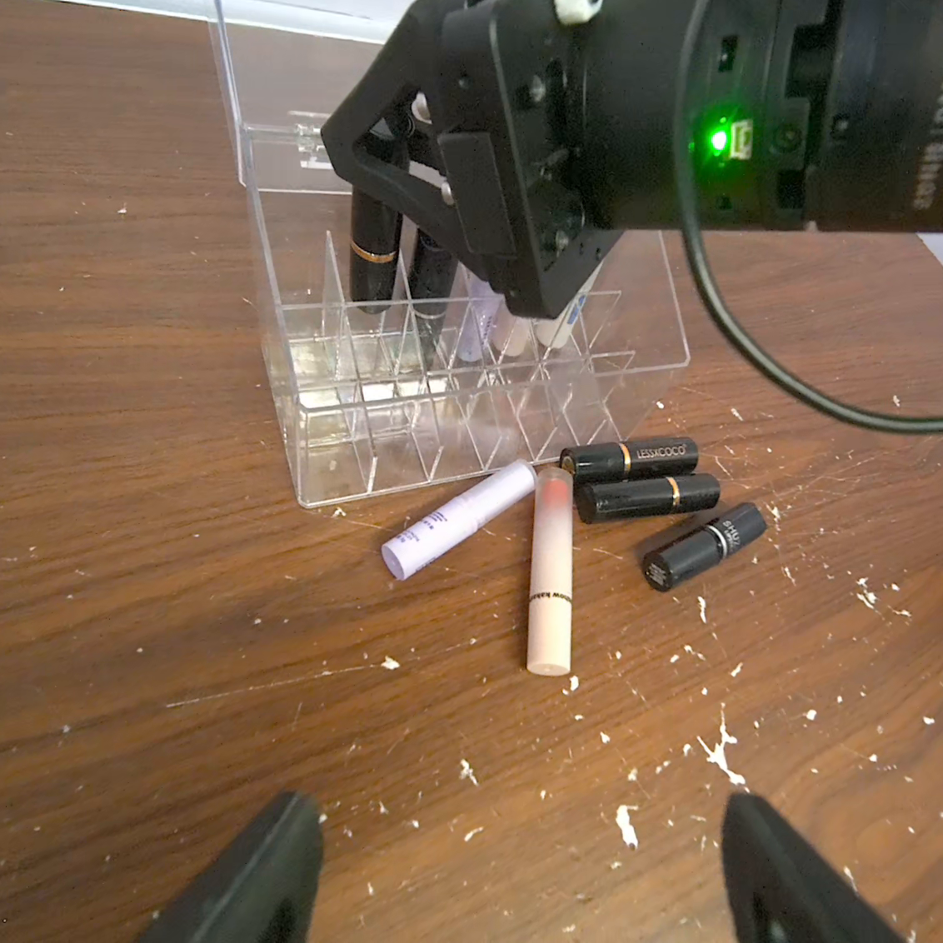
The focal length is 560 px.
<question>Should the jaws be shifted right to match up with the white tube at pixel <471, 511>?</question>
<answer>No.</answer>
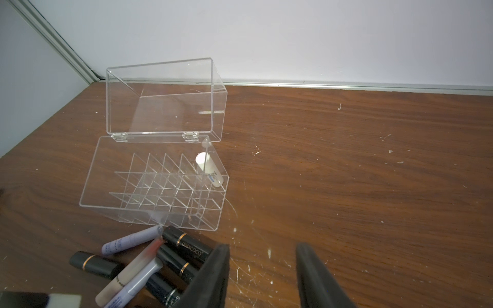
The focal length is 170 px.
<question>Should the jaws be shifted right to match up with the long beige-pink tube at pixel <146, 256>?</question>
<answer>No.</answer>
